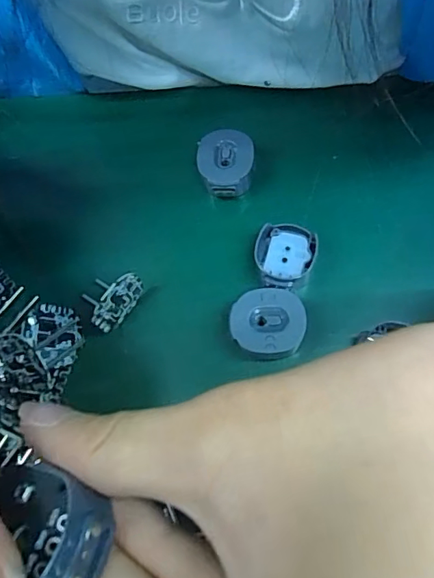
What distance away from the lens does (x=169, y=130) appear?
9.15 inches

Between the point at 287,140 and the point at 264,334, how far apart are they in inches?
3.87

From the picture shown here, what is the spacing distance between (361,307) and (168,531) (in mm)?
120

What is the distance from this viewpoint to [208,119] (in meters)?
0.229

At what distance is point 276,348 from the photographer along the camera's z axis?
0.577 feet

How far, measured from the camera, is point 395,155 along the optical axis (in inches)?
8.38

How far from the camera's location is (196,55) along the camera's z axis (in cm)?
21.3

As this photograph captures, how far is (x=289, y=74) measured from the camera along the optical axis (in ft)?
0.699

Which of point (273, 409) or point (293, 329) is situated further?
point (293, 329)

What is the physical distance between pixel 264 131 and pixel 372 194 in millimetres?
59

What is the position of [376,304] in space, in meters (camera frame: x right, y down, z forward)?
(0.067, 0.006, 0.194)

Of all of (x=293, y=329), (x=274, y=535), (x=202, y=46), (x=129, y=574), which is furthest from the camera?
(x=202, y=46)

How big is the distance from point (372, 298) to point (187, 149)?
0.111 meters

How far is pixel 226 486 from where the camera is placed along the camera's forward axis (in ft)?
0.273

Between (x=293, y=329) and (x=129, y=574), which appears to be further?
(x=293, y=329)

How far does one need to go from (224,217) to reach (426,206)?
0.296ft

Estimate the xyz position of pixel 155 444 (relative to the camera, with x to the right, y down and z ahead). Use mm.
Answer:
(-11, 30, 98)

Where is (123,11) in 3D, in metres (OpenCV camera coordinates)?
(-0.037, -0.114, 0.192)

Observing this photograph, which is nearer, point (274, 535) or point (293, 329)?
point (274, 535)

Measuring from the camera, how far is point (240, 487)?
0.081 metres

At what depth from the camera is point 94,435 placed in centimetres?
10.6

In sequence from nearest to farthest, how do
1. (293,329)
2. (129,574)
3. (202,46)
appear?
(129,574), (293,329), (202,46)

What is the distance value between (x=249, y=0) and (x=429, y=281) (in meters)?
0.135
